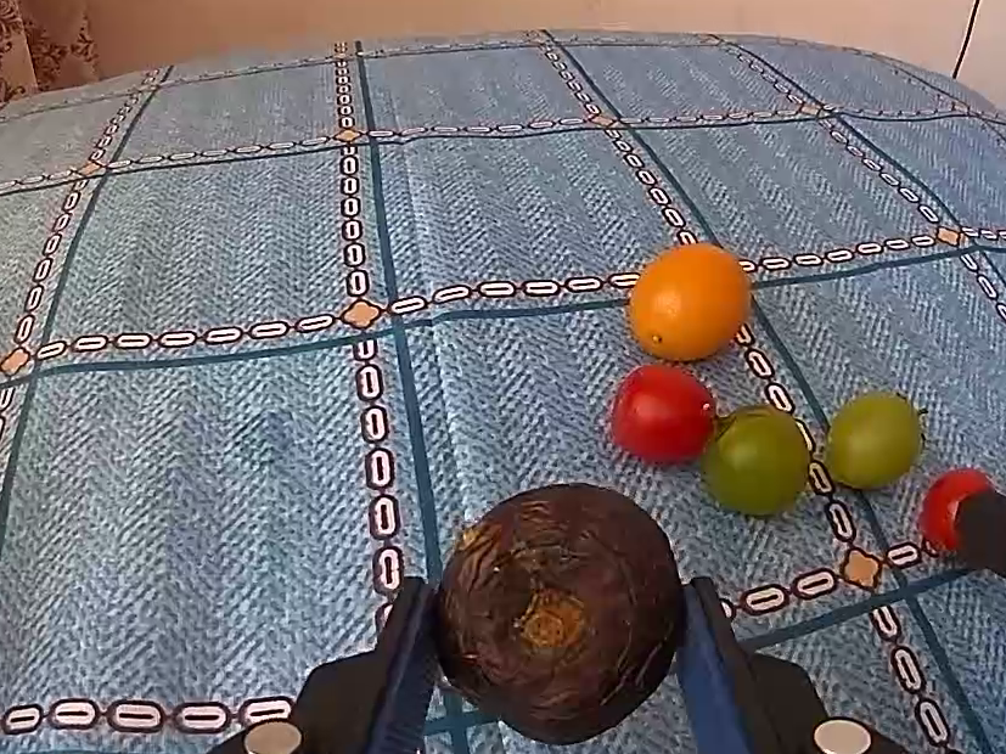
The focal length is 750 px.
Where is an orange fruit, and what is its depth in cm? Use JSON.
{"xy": [691, 298], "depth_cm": 22.3}
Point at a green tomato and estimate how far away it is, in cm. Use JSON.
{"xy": [758, 453], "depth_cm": 18.8}
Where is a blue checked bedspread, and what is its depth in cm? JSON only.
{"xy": [178, 359], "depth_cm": 22.0}
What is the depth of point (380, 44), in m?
0.43
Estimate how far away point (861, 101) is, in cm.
40.3
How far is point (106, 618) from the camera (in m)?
0.16
